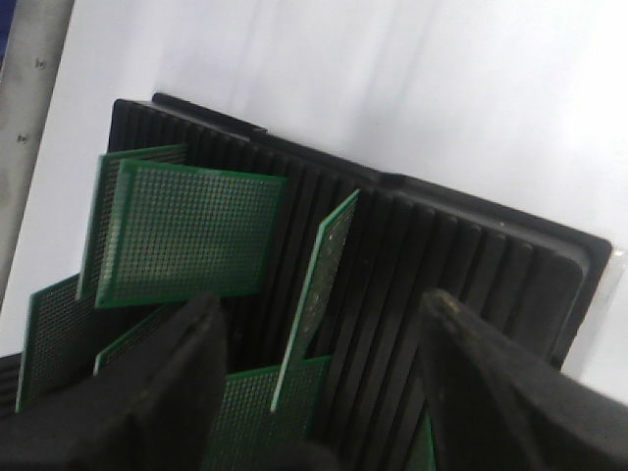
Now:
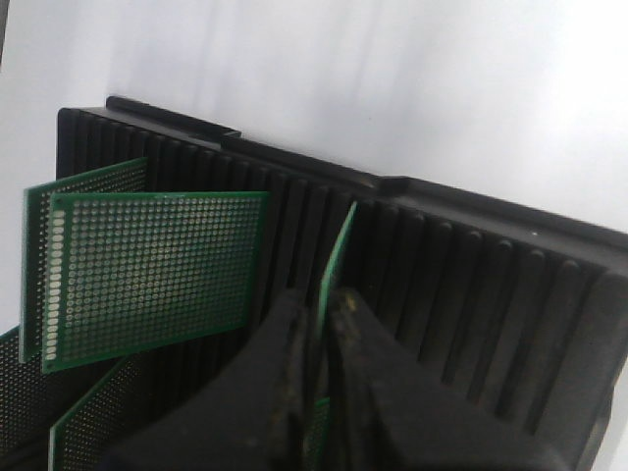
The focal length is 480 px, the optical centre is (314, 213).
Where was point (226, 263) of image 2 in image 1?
[248, 234]
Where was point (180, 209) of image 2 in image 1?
[215, 184]
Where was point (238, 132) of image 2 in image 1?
[265, 129]
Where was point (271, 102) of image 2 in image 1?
[295, 106]
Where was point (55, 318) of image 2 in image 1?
[111, 262]
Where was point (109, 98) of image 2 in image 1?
[156, 95]
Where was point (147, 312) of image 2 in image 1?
[181, 269]
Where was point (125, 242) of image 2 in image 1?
[171, 206]
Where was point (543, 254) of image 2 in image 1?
[504, 238]
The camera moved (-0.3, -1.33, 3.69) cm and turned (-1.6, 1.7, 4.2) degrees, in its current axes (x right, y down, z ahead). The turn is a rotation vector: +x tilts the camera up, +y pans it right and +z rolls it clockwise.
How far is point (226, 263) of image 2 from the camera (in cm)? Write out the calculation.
In image 1: (248, 234)
Lens distortion: small
With the camera's turn undone = (248, 234) rotated by (1.6, -1.7, -4.2) degrees = (235, 226)
Parallax in y = 226 − 263 = -37 px
Pixels from centre = 226 − 213 = 13 px
Depth = (focal length × move down − pixels from centre × move ahead) / parallax = (480 × (-1.33) − 13 × 3.69) / (-37) = (-638.4 − 47.97) / (-37) = -686.37 / (-37) = 18.6 cm
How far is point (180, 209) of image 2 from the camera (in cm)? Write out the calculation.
In image 1: (215, 184)
Lens distortion: small
With the camera's turn undone = (215, 184) rotated by (1.6, -1.7, -4.2) degrees = (197, 178)
Parallax in y = 178 − 209 = -31 px
Pixels from centre = 178 − 213 = -35 px
Depth = (focal length × move down − pixels from centre × move ahead) / parallax = (480 × (-1.33) − (-35) × 3.69) / (-31) = (-638.4 − (-129.15)) / (-31) = -509.25 / (-31) = 16.4 cm
